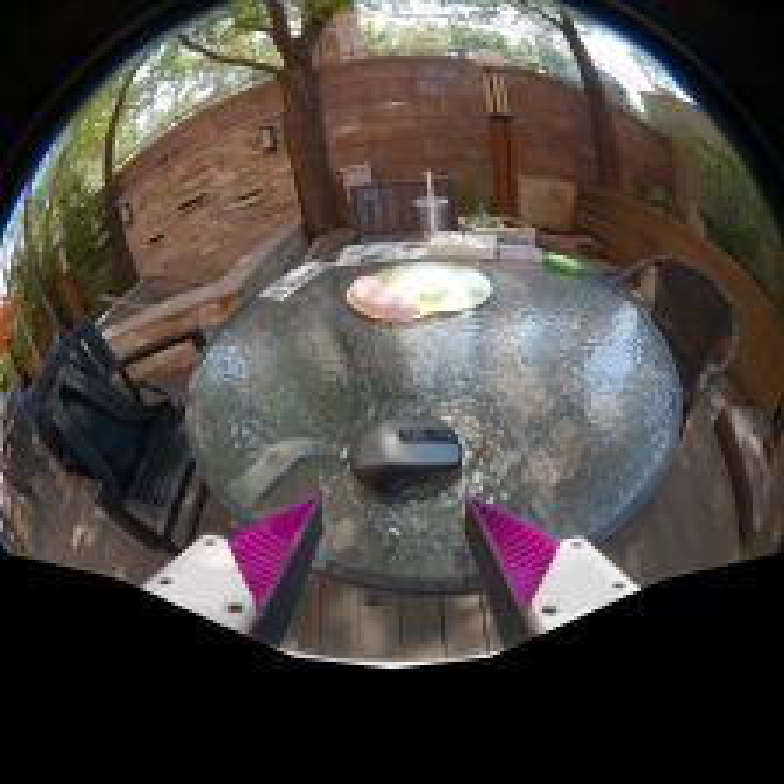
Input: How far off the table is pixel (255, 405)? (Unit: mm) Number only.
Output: 0
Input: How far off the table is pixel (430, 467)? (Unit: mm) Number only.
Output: 17
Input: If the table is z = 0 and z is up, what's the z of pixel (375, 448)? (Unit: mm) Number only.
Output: 29
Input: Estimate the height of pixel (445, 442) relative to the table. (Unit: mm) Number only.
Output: 19
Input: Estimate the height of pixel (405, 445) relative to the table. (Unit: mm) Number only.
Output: 28
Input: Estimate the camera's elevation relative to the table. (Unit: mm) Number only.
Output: 223
